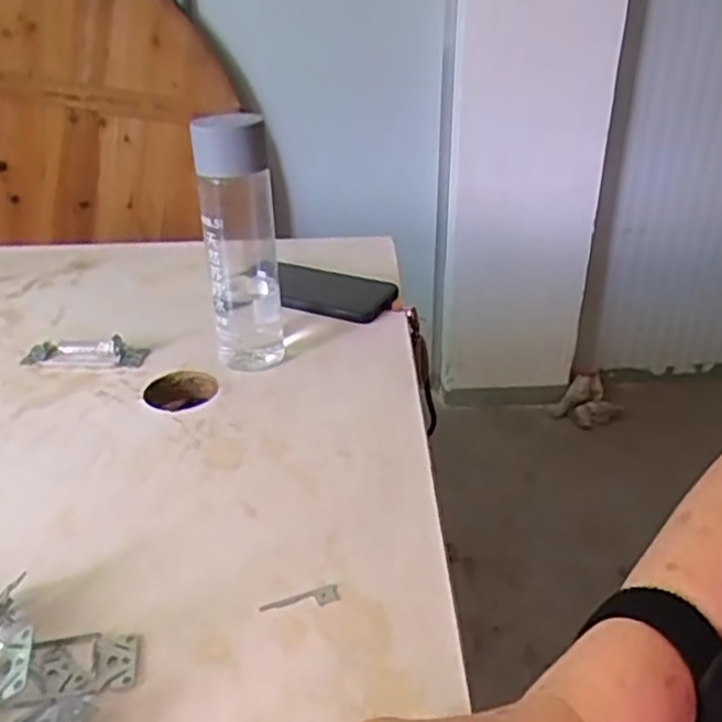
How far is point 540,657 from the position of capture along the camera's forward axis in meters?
1.164

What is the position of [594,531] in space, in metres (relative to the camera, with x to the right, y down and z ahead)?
(0.453, 0.329, 1.419)

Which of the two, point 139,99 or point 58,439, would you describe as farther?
point 139,99

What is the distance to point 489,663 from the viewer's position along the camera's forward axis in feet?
3.858

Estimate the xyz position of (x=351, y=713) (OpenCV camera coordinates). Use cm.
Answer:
(-0.4, 16.5, 34.3)

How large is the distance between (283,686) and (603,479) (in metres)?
1.289

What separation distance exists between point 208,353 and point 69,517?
208 mm

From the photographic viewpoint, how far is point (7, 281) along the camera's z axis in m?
0.785

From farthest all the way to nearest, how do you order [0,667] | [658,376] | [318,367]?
[658,376], [318,367], [0,667]

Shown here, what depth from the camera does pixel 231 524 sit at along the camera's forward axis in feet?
1.488

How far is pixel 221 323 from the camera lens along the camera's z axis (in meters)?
0.595

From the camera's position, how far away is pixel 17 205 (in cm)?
141.4

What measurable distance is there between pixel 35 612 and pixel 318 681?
16.1 cm

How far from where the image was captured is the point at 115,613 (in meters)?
0.392

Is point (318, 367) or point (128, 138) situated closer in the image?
point (318, 367)

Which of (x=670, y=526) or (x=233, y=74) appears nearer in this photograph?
(x=670, y=526)

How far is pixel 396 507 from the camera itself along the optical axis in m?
0.451

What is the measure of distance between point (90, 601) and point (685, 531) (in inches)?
12.05

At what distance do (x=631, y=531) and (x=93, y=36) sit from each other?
138.4 centimetres

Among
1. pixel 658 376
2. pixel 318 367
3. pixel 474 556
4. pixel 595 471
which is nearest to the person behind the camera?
pixel 318 367

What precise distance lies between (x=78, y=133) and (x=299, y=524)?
3.899ft

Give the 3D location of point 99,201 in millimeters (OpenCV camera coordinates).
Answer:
(-517, -315, 1450)

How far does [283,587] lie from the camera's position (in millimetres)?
409
